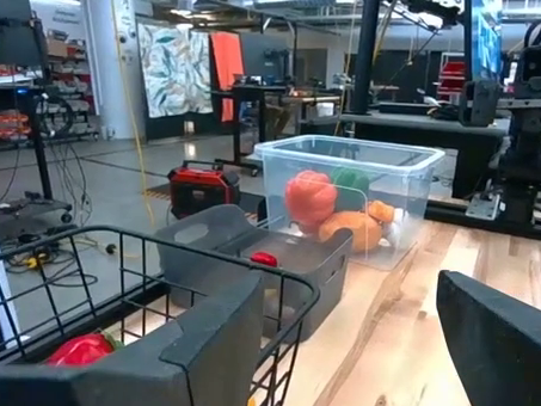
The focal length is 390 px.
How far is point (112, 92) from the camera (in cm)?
523.6
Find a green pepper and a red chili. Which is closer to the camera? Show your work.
Green pepper: pixel (350, 179), depth ~ 50.9 cm
Red chili: pixel (90, 346), depth ~ 26.3 cm
Compare the depths: 26.3 < 50.9
Closer: red chili
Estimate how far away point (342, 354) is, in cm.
37.0
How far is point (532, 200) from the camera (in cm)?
66.1
